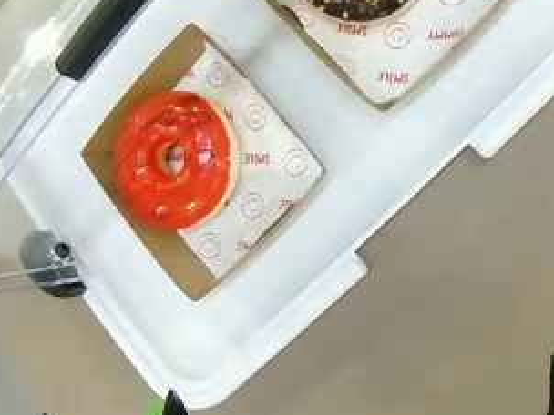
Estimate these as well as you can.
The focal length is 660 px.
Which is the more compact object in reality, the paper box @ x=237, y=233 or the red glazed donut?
the red glazed donut
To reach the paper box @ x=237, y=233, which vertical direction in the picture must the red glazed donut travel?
down
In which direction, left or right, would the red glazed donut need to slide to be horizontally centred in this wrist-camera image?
right
